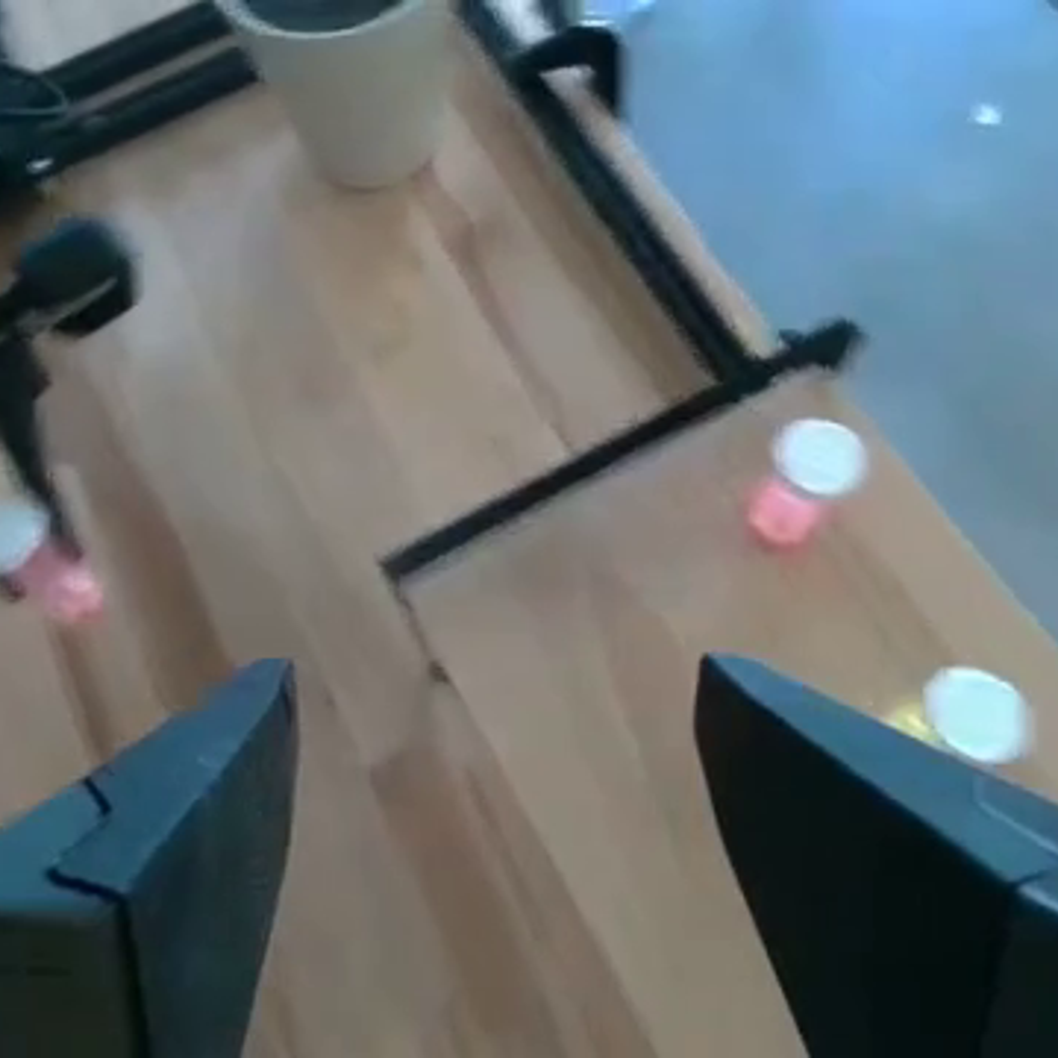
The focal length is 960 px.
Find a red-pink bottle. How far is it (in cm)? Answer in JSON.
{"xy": [818, 474], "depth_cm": 30.9}
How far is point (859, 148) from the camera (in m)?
1.599
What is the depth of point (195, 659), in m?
0.527
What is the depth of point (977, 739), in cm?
27.5
